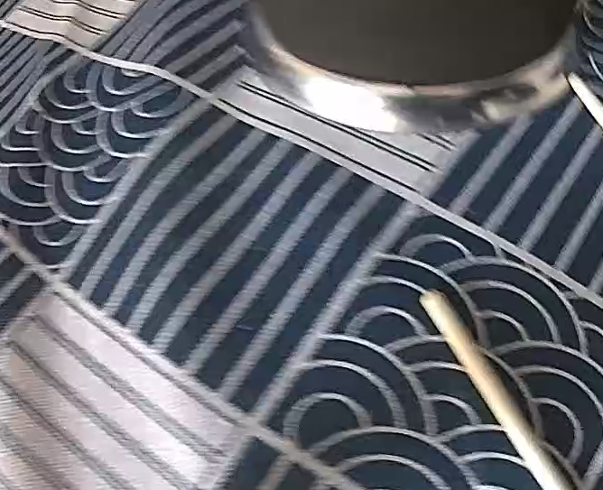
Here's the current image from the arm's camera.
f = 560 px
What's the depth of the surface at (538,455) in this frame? 4.1 inches.
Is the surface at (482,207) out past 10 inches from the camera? No.
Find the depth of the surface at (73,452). 4.8 inches.
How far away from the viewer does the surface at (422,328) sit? 4.9 inches.
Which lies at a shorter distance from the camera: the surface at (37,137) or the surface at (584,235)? The surface at (584,235).
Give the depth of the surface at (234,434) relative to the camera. 4.7 inches.
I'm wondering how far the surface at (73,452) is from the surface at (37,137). 4.2 inches.
